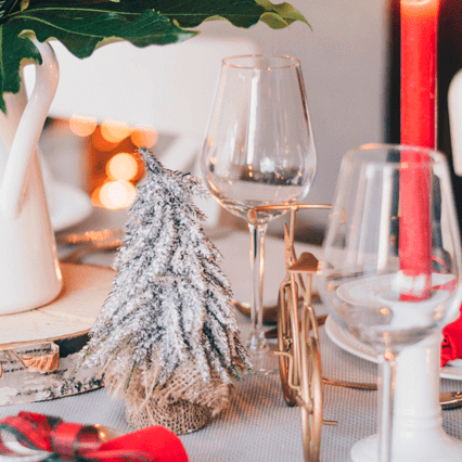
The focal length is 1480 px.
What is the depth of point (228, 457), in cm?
98.7
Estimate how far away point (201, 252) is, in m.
1.019
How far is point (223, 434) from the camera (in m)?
1.022
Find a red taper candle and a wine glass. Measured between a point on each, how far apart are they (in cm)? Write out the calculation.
Red taper candle: pixel (419, 115), depth ≈ 94.4 cm
Wine glass: pixel (258, 158), depth ≈ 110.3 cm
Difference in the image plane ≈ 9.0 cm
Depth difference = 110.3 - 94.4 = 15.9 cm
Total distance = sqrt(difference in the image plane^2 + depth difference^2) = sqrt(9.0^2 + 15.9^2) = 18.3 cm
